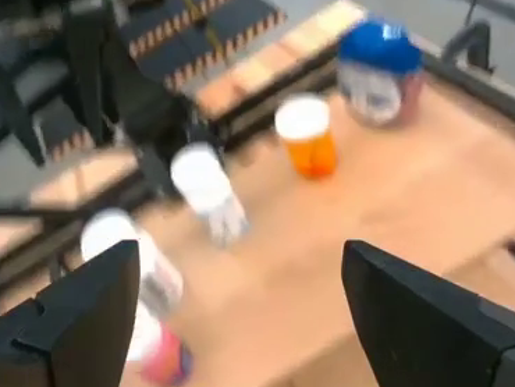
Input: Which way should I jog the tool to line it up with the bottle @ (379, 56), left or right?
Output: right
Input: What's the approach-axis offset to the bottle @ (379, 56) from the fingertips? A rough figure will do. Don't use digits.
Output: two hundred eighty-two millimetres
